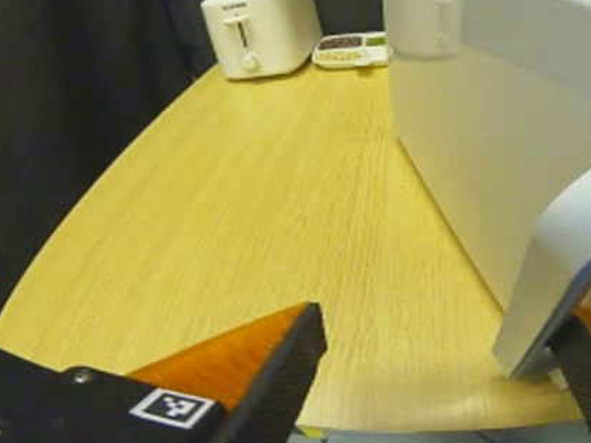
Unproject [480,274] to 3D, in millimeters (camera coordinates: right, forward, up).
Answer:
(113, 267, -40)

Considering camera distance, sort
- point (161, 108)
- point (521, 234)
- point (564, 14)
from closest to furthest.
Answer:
point (564, 14) < point (521, 234) < point (161, 108)

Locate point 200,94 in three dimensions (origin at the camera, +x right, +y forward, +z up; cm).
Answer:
(-14.2, 61.2, 19.3)

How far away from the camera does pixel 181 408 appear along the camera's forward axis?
3.50 inches

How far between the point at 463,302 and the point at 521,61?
18.1 cm

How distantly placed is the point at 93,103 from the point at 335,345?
65.4 centimetres

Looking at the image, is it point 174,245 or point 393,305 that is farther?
point 174,245

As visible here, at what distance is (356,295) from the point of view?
0.963 ft

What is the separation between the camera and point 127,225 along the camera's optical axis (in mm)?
394

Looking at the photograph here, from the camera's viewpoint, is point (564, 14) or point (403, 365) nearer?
point (564, 14)

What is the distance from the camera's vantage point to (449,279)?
0.936 feet

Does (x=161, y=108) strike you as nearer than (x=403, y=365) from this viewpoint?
No

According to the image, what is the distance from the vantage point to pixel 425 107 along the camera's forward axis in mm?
287

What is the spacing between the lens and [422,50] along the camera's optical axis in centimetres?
25.8

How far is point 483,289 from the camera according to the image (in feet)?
0.892

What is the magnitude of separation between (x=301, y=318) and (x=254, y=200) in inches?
10.22

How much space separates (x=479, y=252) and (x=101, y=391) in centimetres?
22.7

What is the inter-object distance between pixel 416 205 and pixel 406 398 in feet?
0.594

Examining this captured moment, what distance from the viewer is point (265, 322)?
143 millimetres

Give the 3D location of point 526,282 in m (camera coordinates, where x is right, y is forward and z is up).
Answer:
(0.066, 0.121, -0.023)

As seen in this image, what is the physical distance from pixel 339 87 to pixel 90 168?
1.546 ft

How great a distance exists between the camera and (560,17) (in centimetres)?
10.6

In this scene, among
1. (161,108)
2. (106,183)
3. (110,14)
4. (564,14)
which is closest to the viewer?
(564,14)
